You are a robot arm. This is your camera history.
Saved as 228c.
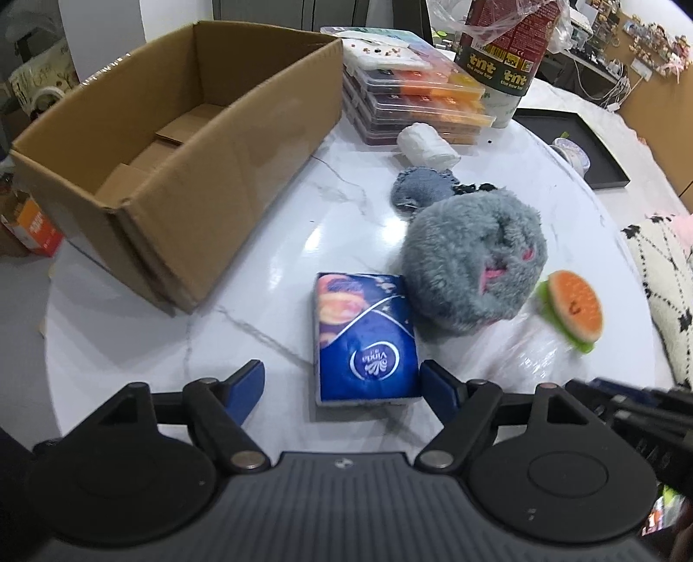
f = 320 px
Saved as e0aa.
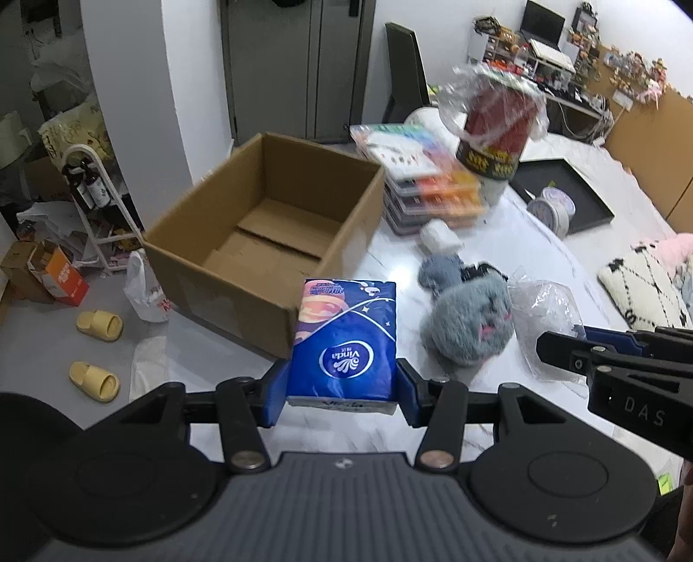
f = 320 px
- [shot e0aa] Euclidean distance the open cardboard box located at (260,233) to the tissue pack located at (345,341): 10 inches
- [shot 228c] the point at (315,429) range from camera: 6 inches
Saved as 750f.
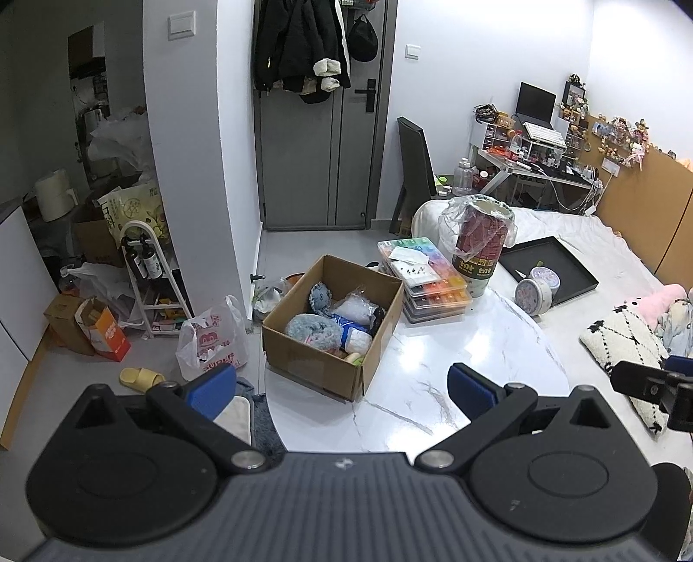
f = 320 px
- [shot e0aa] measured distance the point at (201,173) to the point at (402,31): 43 inches
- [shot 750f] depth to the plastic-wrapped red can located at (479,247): 22 inches
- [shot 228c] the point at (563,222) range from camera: 10 inches
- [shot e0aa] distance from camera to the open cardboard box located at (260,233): 14 inches
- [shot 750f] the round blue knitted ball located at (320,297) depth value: 23 inches
